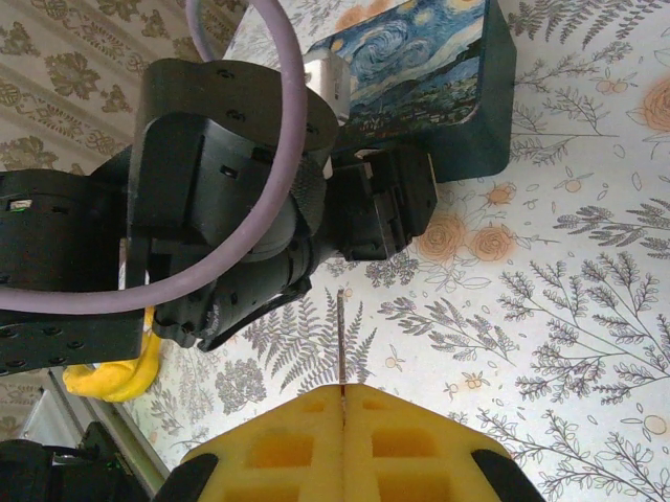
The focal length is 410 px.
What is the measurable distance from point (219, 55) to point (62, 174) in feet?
2.218

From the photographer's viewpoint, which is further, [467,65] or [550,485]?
[467,65]

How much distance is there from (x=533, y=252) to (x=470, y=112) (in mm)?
103

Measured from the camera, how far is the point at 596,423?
8.83 inches

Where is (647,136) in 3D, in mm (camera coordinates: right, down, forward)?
(197, -73, 257)

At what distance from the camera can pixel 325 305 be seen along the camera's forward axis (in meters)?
0.368

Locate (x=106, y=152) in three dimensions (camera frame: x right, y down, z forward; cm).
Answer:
(-37.9, -16.1, 66.2)

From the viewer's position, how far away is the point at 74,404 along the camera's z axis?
1.916 feet

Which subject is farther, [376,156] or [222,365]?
[222,365]

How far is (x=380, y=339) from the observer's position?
32.3 cm

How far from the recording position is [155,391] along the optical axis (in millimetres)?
477

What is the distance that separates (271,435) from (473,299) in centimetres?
24.3

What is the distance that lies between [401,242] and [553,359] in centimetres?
11.6

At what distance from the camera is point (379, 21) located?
334mm

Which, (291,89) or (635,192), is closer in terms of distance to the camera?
(291,89)

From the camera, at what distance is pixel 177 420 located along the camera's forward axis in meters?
0.436

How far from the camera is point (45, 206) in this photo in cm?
16.2
